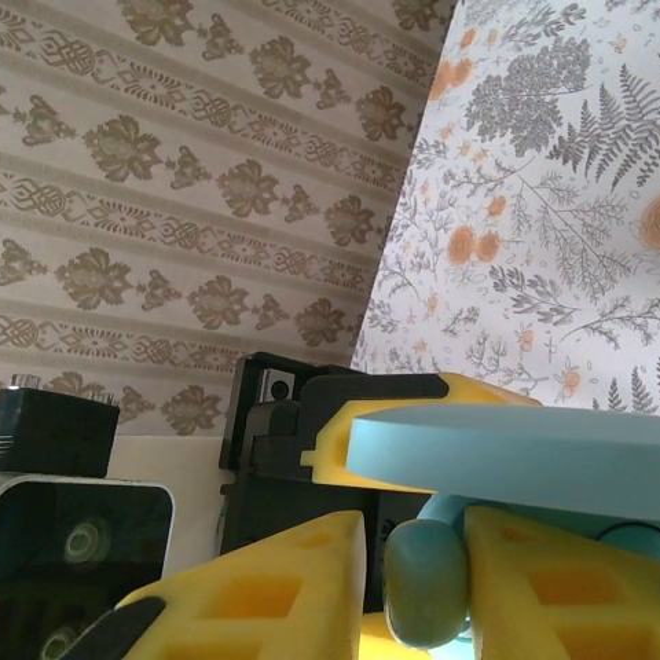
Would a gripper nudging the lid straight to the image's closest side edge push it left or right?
Right

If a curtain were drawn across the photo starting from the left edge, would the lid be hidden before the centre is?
No

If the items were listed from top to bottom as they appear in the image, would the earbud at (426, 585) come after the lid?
Yes

